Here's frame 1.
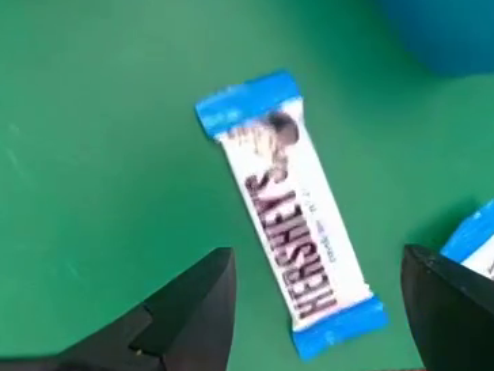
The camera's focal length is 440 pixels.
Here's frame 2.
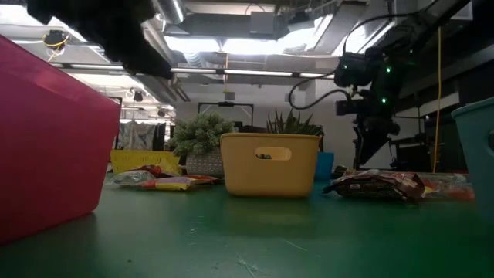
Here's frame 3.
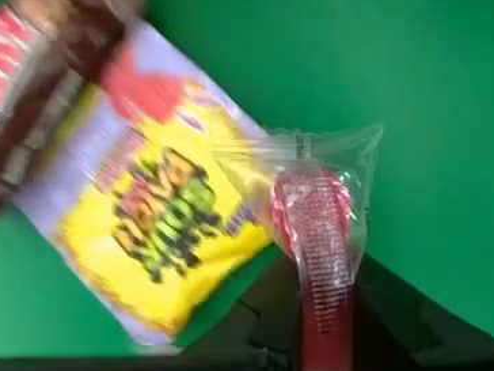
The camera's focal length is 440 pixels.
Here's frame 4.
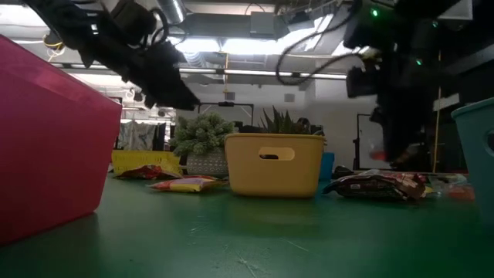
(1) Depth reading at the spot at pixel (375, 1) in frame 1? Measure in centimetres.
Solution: The depth is 15.4 centimeters.
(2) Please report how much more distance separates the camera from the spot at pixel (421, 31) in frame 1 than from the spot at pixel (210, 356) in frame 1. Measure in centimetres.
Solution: Roughly 6.1 centimeters.
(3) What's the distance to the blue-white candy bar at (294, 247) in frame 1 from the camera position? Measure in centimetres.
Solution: The blue-white candy bar at (294, 247) in frame 1 sits about 14.5 centimeters away.
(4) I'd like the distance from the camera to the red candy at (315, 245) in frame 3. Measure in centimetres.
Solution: Roughly 9.6 centimeters from the viewpoint.
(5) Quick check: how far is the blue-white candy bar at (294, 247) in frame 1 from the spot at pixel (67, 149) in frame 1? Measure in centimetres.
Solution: Just about 7.9 centimeters.
